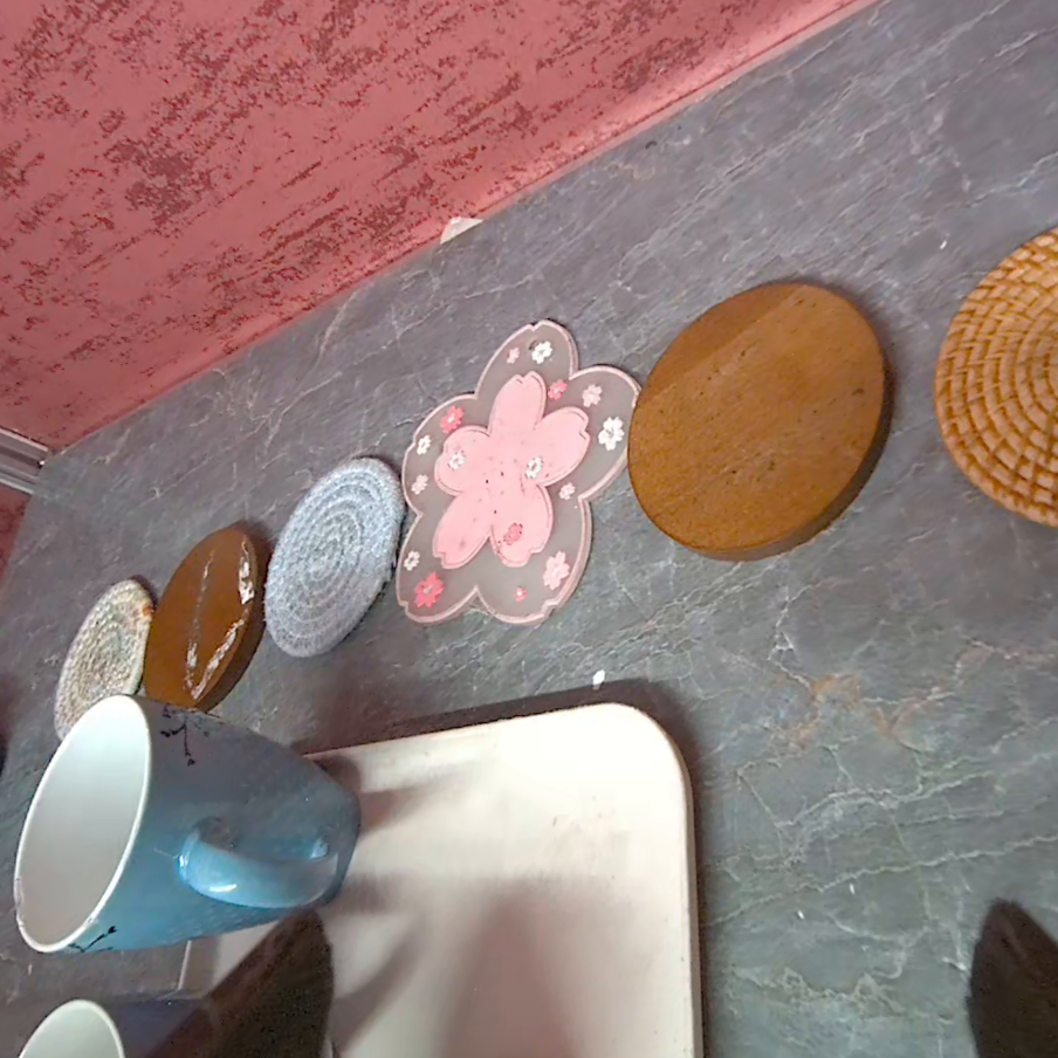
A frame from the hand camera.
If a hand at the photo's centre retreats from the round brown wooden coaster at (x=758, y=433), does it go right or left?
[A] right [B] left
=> B
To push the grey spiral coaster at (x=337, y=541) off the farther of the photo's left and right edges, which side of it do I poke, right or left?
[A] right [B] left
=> B
